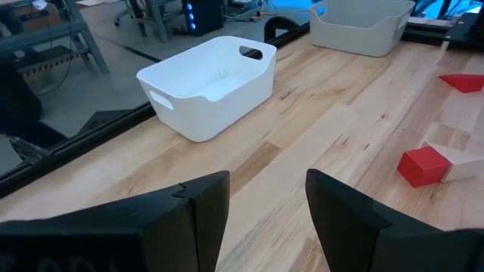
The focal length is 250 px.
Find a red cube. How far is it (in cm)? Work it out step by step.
Pixel: (424, 165)
Edges: (407, 151), (438, 181)
Size in pixels = sqrt((438 - 407)**2 + (181 - 151)**2) = 43 px
Physical size ~ 4.7 cm
Distance from the camera = focal length * physical size / size in pixels = 250 * 4.7 / 43 = 27.3 cm
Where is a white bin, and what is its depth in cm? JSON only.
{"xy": [206, 86], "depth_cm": 48.2}
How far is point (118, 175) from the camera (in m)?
0.327
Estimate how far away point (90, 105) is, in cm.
225.7
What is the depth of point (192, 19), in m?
3.209
